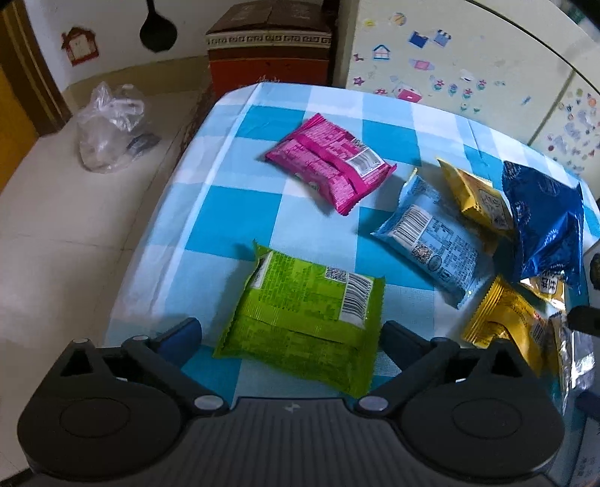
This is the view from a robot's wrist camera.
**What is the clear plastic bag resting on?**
The clear plastic bag is resting on the tiled floor.

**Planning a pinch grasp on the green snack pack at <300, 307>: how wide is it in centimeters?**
Approximately 7.6 cm.

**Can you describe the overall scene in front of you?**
I'm looking down at a table covered with a checked cloth, with several shiny, colourful packets lying on it. My black gripper reaches in from the bottom of the view. Behind the table are a tiled floor, a box and a pale surface decorated with small stickers.

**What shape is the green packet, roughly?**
Roughly rectangular

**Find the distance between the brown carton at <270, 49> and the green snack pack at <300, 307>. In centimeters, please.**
About 42.5 cm.

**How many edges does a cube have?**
Twelve edges

